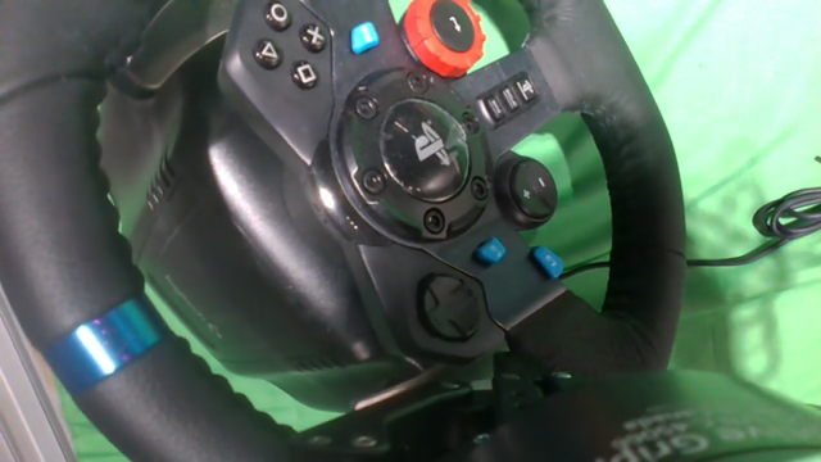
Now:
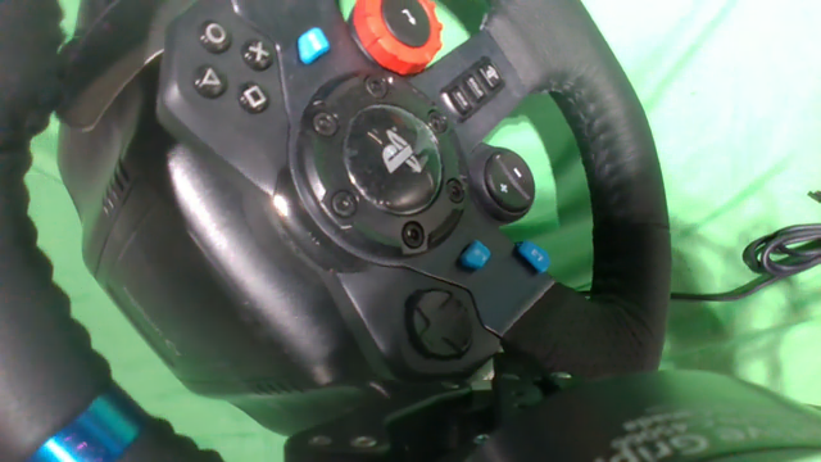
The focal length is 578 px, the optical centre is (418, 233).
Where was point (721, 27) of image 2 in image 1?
[726, 0]
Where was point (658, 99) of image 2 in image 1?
[667, 75]
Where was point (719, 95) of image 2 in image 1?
[725, 66]
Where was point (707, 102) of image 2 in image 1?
[714, 73]
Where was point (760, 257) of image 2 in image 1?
[769, 221]
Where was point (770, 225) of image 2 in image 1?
[778, 190]
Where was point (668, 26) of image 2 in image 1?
[675, 0]
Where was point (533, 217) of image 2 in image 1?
hidden
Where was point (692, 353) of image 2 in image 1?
[705, 316]
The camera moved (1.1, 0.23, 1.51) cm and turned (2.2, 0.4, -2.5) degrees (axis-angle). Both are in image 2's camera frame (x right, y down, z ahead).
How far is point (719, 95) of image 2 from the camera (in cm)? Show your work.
Same point in image 1: (725, 66)
Lens distortion: small
Corrected for the turn = (725, 66) rotated by (-2.2, -0.4, 2.5) degrees = (723, 104)
Shift in y = 104 - 95 = 9 px, too small to triangulate
Estimated depth ~ 34.9 cm
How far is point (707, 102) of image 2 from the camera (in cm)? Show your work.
Same point in image 1: (714, 73)
Lens distortion: small
Corrected for the turn = (714, 73) rotated by (-2.2, -0.4, 2.5) degrees = (712, 110)
Shift in y = 110 - 102 = 8 px, too small to triangulate
Estimated depth ~ 35.1 cm
